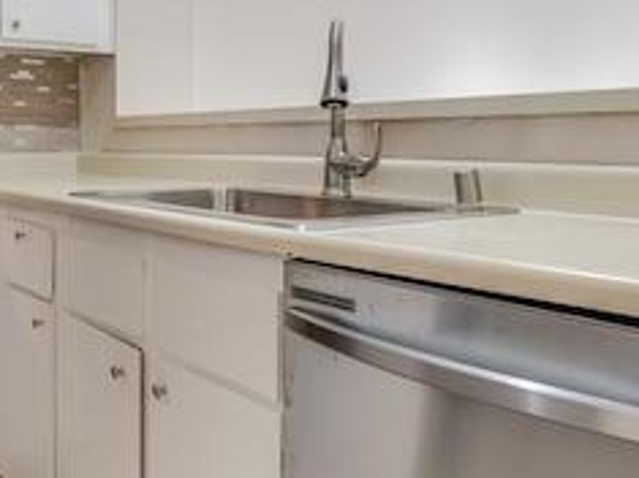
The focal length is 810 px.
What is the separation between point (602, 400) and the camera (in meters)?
0.87

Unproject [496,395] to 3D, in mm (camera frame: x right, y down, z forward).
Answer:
(178, 161, 950)

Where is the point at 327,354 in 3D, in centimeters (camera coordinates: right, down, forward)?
(0, 15, 115)

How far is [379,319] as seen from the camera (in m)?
1.08

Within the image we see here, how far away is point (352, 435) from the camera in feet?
3.71

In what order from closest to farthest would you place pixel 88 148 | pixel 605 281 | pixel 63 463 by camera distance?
pixel 605 281 < pixel 63 463 < pixel 88 148

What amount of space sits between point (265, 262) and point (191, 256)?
0.20m

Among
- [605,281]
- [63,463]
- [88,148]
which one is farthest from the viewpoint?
[88,148]

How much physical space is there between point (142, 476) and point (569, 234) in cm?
89

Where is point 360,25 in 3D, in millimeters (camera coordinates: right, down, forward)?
(192, -1110, 4217)

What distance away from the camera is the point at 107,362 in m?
1.66

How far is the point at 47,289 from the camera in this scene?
1890 millimetres

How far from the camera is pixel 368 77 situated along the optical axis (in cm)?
421

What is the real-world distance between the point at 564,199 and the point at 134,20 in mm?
1666

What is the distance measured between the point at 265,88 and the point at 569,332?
3.63 meters

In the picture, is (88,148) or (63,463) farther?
(88,148)

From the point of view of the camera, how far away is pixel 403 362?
41.2 inches

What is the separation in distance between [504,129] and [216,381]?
77 cm

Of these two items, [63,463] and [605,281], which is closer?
[605,281]

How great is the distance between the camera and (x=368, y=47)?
4.23m

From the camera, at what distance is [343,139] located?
1929 millimetres

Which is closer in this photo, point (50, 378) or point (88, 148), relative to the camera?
point (50, 378)

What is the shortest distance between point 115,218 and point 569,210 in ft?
2.72
